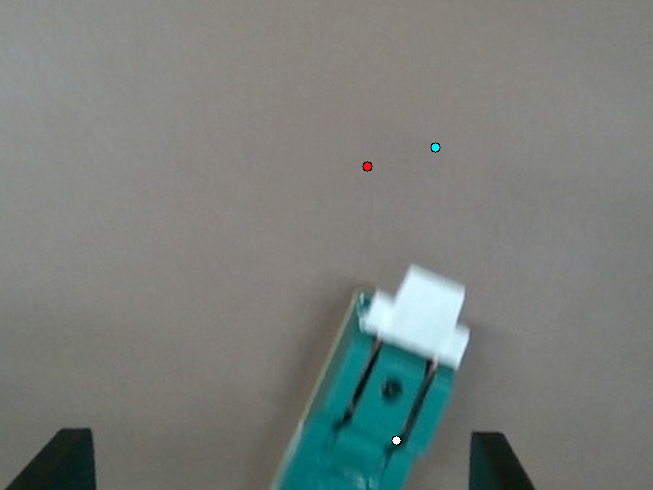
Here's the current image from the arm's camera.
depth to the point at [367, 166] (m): 0.290
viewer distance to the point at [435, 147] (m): 0.293
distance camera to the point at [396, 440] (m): 0.244
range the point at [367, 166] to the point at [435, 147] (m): 0.033
